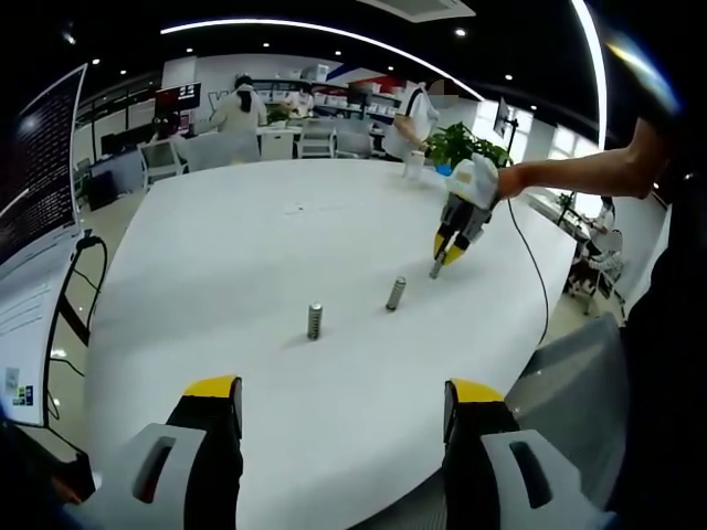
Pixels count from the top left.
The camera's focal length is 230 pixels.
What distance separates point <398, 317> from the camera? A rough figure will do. 337 millimeters.
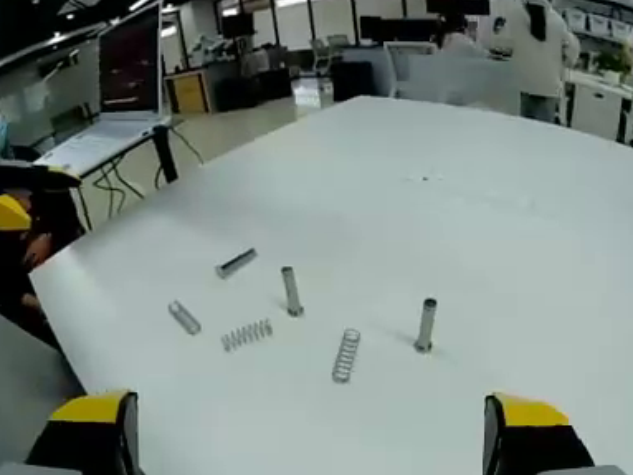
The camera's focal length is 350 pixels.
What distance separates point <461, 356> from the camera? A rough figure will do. 288 millimeters.
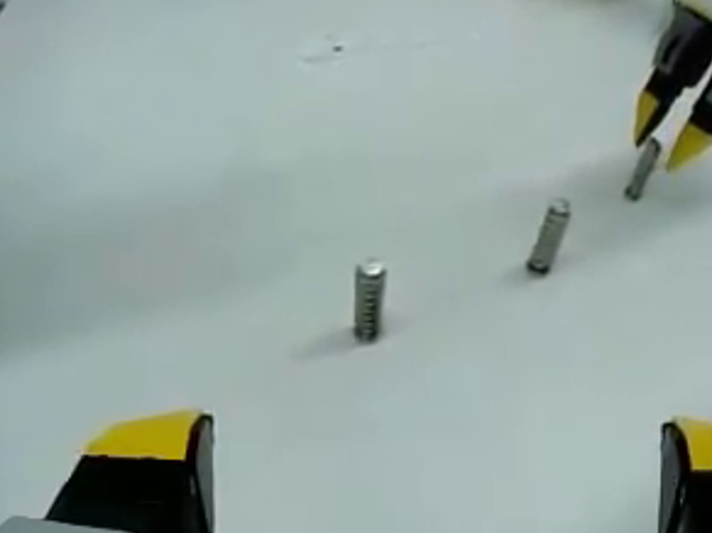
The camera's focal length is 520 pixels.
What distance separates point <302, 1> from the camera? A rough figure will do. 676 millimeters.
